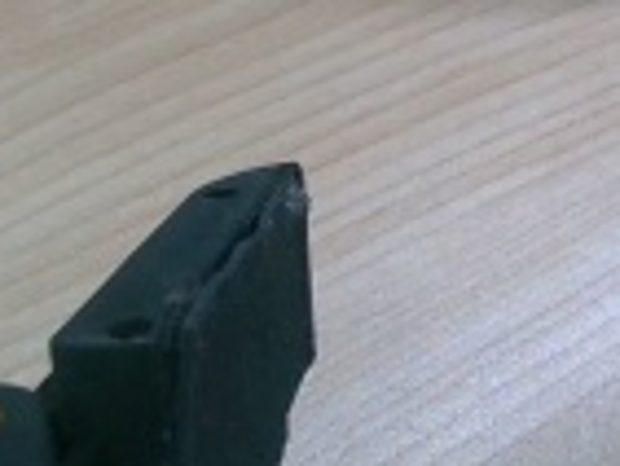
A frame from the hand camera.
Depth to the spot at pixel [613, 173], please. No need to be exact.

~0.17 meters

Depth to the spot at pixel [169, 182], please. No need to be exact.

~0.18 meters

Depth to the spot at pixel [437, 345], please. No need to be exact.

~0.15 meters

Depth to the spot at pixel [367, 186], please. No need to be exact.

~0.17 meters

